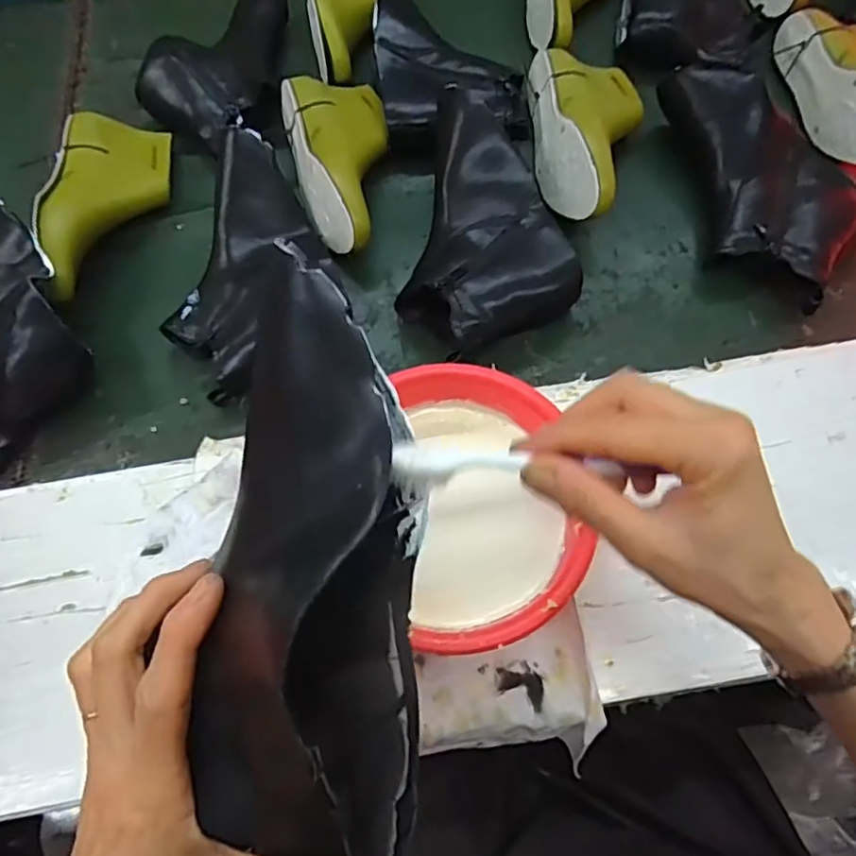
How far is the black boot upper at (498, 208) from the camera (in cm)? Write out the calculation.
Edges: (458, 88), (458, 359)
Real size ≈ 25.5 cm
Size in the image = 359 − 88 = 271 px
Focal length ≈ 620 px
Distance from the camera = focal length × real size ÷ size in the image = 620 × 25.5 ÷ 271 = 58.3 cm
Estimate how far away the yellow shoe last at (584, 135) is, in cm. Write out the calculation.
Edges: (567, 50), (567, 219)
Real size ≈ 17.0 cm
Size in the image = 219 − 50 = 169 px
Distance from the camera = focal length × real size ÷ size in the image = 620 × 17.0 ÷ 169 = 62.4 cm
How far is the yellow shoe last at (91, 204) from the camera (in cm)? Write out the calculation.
Edges: (128, 124), (58, 302)
Real size ≈ 19.5 cm
Size in the image = √((128 − 58)² + (302 − 124)²) = 191 px
Distance from the camera = focal length × real size ÷ size in the image = 620 × 19.5 ÷ 191 = 63.3 cm
